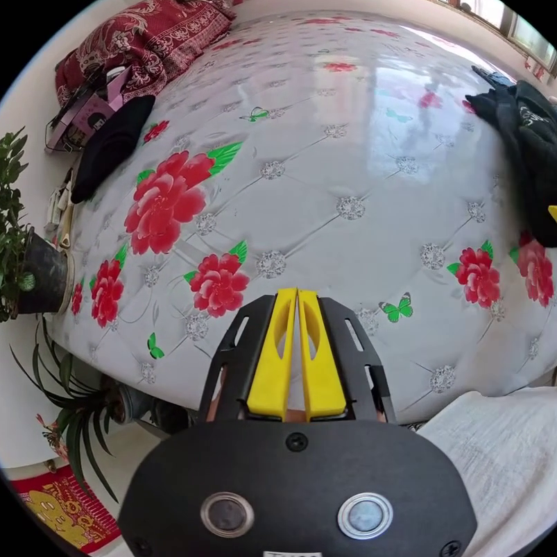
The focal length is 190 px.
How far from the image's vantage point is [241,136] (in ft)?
0.952

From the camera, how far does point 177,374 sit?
22.8 centimetres

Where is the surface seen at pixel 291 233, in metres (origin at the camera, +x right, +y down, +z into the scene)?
(0.015, -0.055, 0.234)

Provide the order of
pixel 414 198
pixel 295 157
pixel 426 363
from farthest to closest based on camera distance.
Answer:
pixel 295 157
pixel 414 198
pixel 426 363

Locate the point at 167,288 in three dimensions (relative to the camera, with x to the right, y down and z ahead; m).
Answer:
(-0.163, 0.013, 0.261)

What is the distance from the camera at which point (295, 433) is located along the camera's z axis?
4.6 cm

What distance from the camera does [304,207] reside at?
237 millimetres

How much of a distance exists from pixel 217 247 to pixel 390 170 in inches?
10.33

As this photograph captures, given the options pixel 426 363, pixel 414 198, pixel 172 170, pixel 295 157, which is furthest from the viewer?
pixel 172 170

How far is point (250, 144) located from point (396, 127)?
249 mm

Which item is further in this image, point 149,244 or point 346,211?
point 149,244

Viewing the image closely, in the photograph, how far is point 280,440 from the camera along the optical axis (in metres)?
0.044

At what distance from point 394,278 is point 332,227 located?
0.095 m

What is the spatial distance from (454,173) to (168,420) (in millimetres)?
1348

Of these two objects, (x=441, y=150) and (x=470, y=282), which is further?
(x=441, y=150)

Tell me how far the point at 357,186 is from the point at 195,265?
24.2 centimetres

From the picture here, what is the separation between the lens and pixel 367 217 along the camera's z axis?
21.7cm

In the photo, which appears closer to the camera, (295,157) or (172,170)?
(295,157)

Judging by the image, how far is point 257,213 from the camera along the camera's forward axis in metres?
0.250

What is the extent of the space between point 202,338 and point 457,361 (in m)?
0.316

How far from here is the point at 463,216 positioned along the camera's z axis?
0.185m

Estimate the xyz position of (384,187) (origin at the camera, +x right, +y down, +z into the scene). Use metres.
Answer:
(0.137, -0.124, 0.219)

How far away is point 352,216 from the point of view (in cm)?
22.2
